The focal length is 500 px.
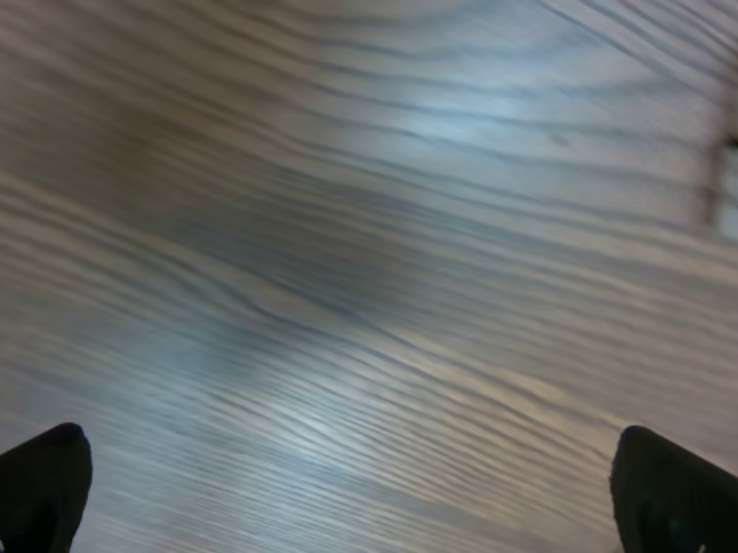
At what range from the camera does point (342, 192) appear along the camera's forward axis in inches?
6.98

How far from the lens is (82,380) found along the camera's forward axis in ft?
0.634

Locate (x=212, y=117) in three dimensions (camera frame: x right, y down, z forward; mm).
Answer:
(-53, -53, 165)

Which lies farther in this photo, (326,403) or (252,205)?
(326,403)

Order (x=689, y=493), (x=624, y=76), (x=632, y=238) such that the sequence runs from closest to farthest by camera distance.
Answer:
1. (x=689, y=493)
2. (x=624, y=76)
3. (x=632, y=238)

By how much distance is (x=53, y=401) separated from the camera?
0.196 metres

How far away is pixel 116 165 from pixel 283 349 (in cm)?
9.1

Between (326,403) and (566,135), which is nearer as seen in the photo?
(566,135)

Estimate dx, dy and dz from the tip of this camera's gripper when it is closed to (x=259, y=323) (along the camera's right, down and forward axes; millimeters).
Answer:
(-37, -16, 96)

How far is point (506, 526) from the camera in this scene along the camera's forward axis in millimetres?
236

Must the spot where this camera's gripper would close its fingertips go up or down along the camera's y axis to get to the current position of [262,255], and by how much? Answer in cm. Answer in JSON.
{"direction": "up", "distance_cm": 4.2}

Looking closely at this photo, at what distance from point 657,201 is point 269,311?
15.0 cm

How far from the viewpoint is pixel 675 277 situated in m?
0.199

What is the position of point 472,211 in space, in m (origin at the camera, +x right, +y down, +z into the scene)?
(0.037, -0.024, 0.183)

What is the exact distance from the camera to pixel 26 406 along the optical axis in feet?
0.641

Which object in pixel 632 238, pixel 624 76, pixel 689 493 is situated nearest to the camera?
pixel 689 493

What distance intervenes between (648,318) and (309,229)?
5.48 inches

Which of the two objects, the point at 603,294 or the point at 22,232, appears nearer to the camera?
the point at 22,232

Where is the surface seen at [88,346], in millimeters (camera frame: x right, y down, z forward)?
(-110, 27, 189)

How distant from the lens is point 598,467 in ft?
0.748

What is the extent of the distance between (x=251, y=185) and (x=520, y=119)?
96 mm

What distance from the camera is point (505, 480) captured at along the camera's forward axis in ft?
0.743

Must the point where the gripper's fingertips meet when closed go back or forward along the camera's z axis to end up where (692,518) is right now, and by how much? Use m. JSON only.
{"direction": "back", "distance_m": 0.023}

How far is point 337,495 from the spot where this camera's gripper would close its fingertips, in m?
0.143

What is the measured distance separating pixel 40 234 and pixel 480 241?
6.30 inches

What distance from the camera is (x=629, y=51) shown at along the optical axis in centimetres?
16.9

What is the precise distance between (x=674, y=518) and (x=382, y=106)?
0.452ft
